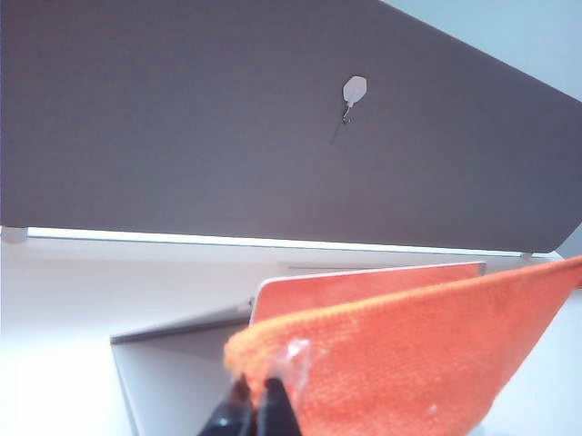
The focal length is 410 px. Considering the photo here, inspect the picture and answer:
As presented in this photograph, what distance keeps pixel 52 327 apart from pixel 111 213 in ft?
0.44

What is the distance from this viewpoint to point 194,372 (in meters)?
0.38

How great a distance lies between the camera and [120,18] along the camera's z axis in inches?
13.43

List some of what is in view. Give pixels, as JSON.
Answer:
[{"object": "mirror", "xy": [364, 282]}]

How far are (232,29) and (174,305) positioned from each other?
285mm

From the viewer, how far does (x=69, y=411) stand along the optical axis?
0.32m

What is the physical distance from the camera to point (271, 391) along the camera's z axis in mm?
86

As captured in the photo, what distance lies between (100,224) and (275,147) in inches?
8.45

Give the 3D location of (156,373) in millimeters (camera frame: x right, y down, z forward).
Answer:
(-125, 137, 365)

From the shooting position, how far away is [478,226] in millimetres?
782

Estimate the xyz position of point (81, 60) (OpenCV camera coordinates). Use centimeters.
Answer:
(-18.3, -13.4, 34.9)

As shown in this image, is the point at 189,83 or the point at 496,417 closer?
the point at 189,83

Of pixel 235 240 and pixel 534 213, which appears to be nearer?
pixel 235 240

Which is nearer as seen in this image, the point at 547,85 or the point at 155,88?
the point at 155,88

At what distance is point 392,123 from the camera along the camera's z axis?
20.95 inches

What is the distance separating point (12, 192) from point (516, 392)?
2.089ft

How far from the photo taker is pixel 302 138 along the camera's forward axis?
491 mm

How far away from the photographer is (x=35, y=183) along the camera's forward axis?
40.0cm
